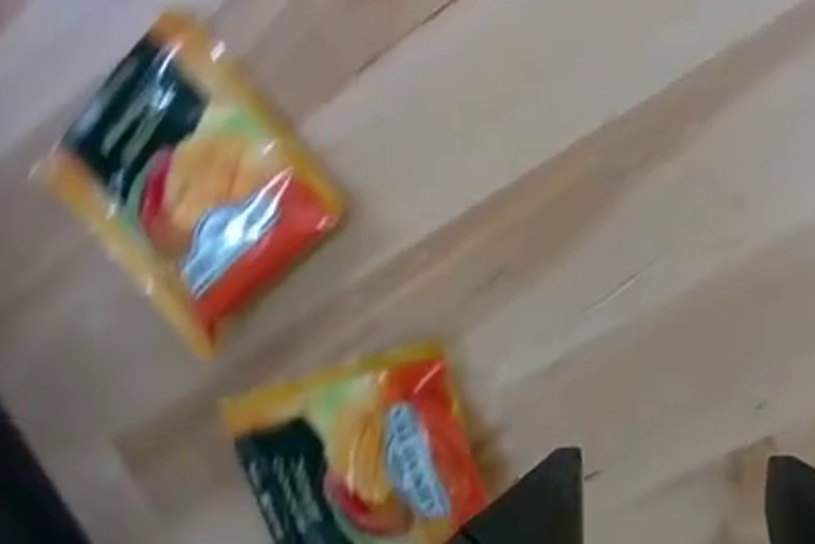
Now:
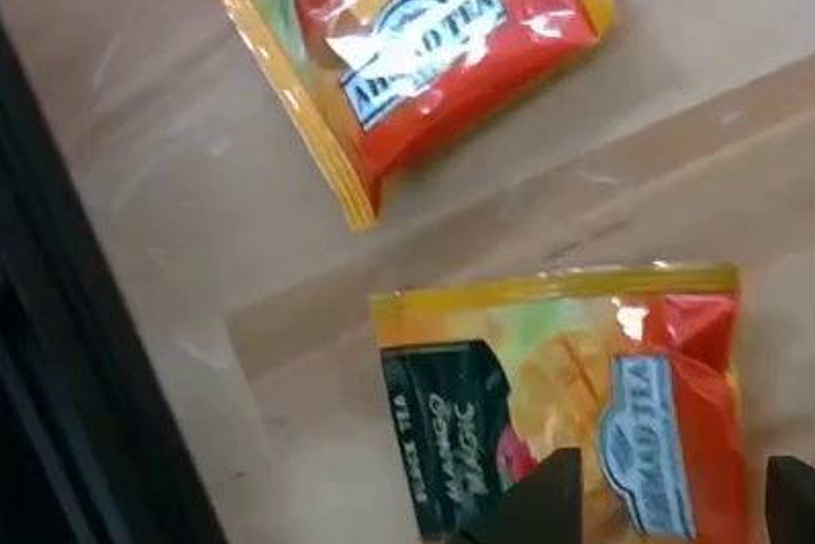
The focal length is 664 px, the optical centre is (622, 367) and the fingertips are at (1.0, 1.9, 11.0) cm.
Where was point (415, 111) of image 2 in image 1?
[229, 279]
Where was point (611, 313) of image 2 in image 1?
[377, 382]
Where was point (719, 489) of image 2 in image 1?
[458, 477]
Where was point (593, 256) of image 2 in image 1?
[362, 349]
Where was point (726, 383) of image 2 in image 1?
[451, 411]
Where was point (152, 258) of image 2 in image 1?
[49, 407]
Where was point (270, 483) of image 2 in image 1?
out of view
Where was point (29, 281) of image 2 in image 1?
out of view
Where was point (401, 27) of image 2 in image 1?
[213, 227]
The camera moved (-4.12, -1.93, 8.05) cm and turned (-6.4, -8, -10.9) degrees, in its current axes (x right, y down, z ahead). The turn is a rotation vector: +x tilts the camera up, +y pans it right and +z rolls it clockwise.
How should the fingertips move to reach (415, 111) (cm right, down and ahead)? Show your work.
In image 1: (229, 279)
Lens distortion: too large to triangulate
Estimated depth ≈ 12.6 cm
Right of the camera = (x - centre x) · depth / focal length = (415 - 622) · 12.6 / 664 = -3.9 cm
Down from the camera = (y - centre y) · depth / focal length = (111 - 367) · 12.6 / 664 = -4.9 cm
From the fingertips = (right, down, depth) - fingertips = (-3.9, -4.9, 12.6) - (1.0, 1.9, 11.0) = (-4.9, -6.8, 1.6) cm
Is that point where the fingertips would close? no
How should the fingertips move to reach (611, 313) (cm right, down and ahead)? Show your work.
In image 1: (377, 382)
Lens distortion: small
Corrected for the turn = (377, 382) rotated by (6.4, 8, 10.9) degrees = (484, 272)
Disparity in x = 484 - 611 = -127 px
Pixels from centre = 484 - 622 = -138 px
Depth = (focal length · move right - pixels from centre · move ahead) / disparity = (664 · (-4.12) - (-138) · 8.05) / (-127) = (-2735.68 - (-1110.9)) / (-127) = -1624.78 / (-127) = 12.8 cm
Right of the camera = (x - centre x) · depth / focal length = (611 - 622) · 12.8 / 664 = -0.2 cm
Down from the camera = (y - centre y) · depth / focal length = (313 - 367) · 12.8 / 664 = -1.0 cm
From the fingertips = (right, down, depth) - fingertips = (-0.2, -1.0, 12.8) - (1.0, 1.9, 11.0) = (-1.2, -2.9, 1.8) cm
Is that point where the fingertips would close? no
